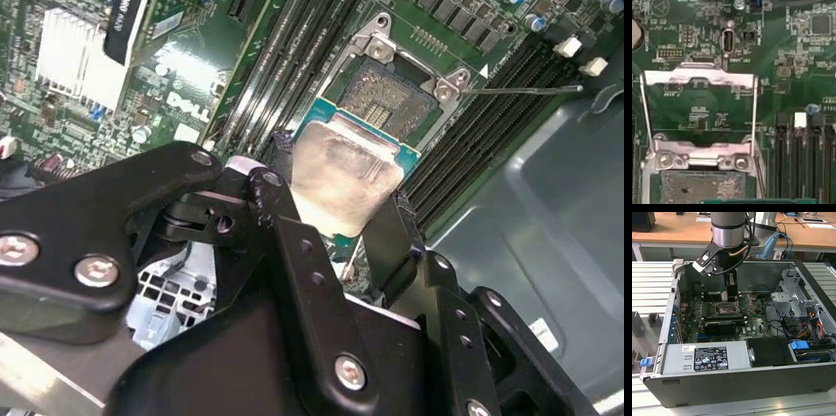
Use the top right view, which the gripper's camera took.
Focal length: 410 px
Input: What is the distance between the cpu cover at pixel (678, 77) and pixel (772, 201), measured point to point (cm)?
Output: 11.6 centimeters
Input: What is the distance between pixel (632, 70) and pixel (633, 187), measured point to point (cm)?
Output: 7.4 centimeters
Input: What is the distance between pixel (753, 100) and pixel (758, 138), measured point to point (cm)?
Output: 2.5 centimeters
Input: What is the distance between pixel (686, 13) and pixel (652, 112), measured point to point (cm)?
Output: 6.6 centimeters
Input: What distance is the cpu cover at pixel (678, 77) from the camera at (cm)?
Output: 25.5 centimeters
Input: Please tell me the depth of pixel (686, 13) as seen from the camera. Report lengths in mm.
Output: 258 millimeters
